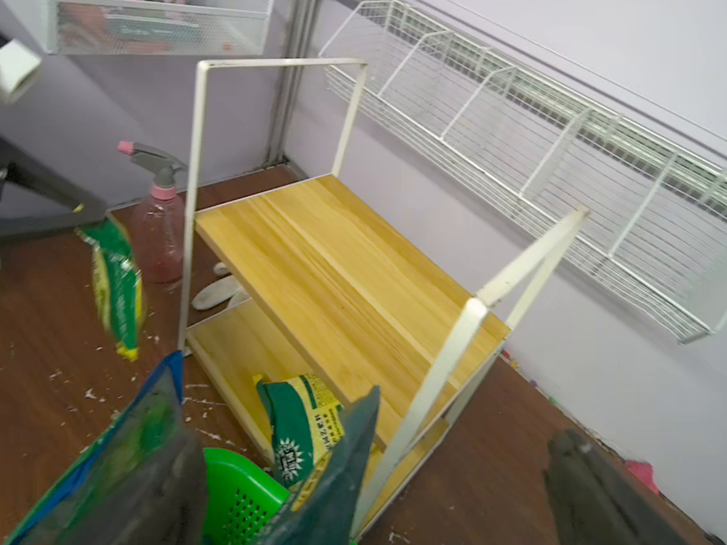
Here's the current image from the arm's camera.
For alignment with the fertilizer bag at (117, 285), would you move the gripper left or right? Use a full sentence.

Aligning the TCP with the fertilizer bag at (117, 285) requires a shift to the left.

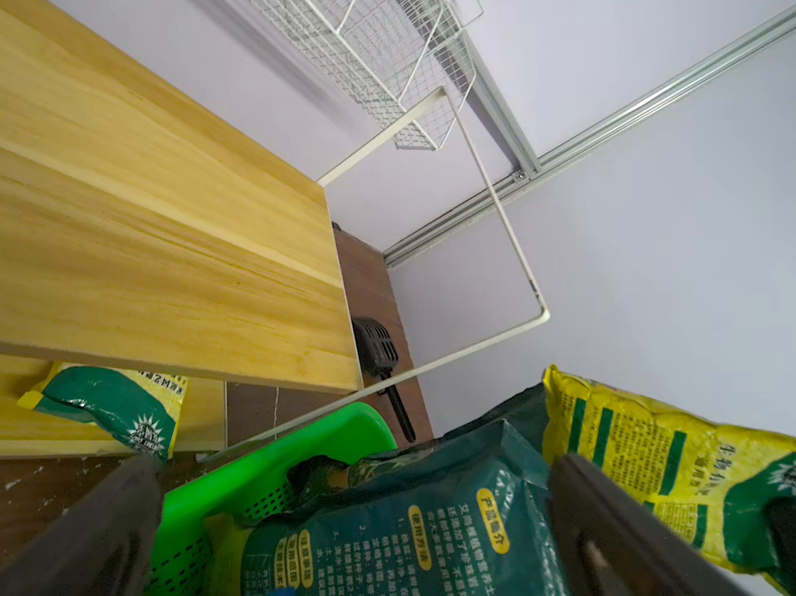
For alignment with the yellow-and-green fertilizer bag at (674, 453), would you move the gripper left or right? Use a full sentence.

Aligning the TCP with the yellow-and-green fertilizer bag at (674, 453) requires a shift to the right.

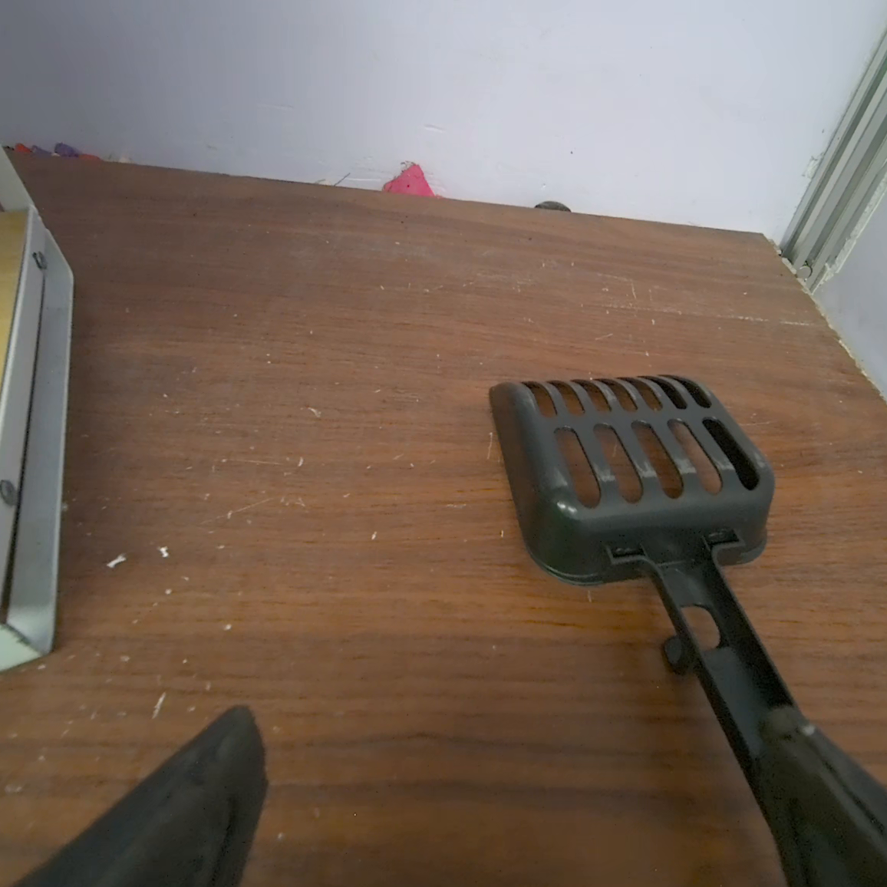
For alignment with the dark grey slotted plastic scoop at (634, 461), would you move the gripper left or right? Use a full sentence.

Aligning the TCP with the dark grey slotted plastic scoop at (634, 461) requires a shift to the right.

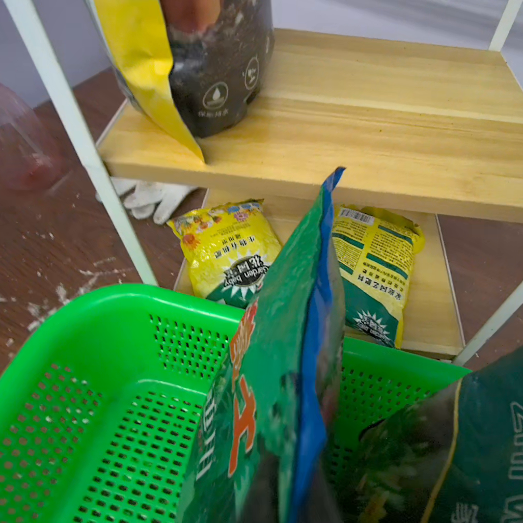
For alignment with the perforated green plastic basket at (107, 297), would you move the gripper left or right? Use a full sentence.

Aligning the TCP with the perforated green plastic basket at (107, 297) requires a shift to the left.

